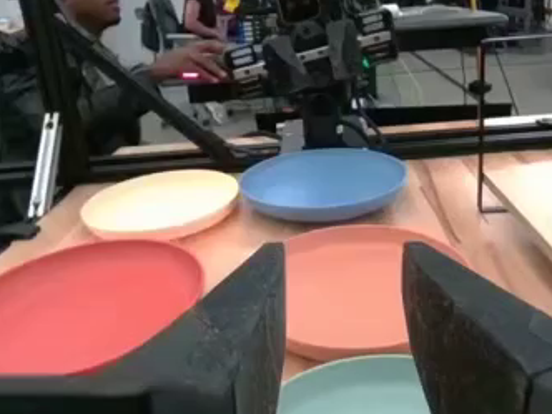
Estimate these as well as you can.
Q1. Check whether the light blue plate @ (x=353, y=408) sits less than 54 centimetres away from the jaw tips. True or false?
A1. True.

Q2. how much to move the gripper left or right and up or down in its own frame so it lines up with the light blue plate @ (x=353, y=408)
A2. 2.1 centimetres right, 19.7 centimetres down.

